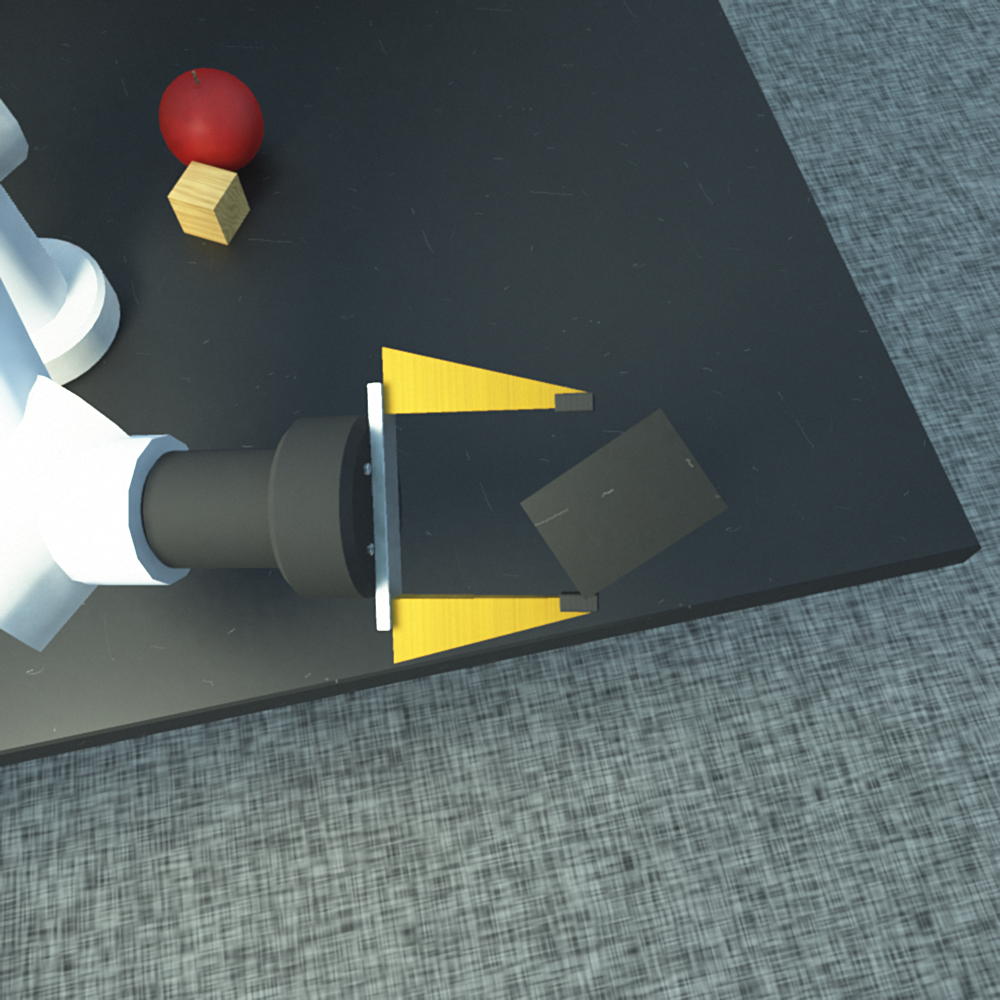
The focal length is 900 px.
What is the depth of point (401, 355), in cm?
38.2
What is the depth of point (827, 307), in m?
0.663
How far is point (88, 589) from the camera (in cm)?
42.0
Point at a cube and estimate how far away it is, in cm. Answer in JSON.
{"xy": [209, 202], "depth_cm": 66.3}
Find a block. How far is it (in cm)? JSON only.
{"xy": [623, 504], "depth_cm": 36.0}
